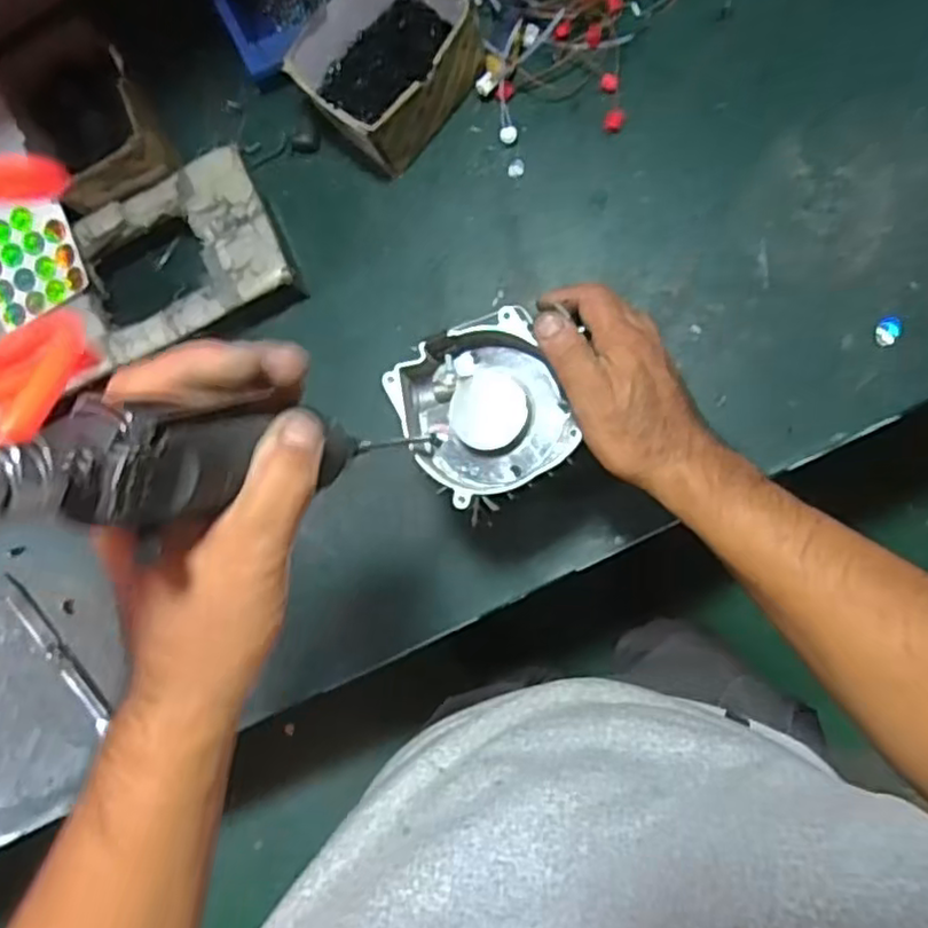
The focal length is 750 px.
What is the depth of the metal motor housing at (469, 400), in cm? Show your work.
Edge pixels: (423, 340), (498, 509)
Actual size ≈ 12.6 cm
Size in pixels = √((498 - 423)² + (509 - 340)²) = 185 px
Distance from the camera = focal length × actual size / size in pixels = 750 × 12.6 / 185 = 51.1 cm
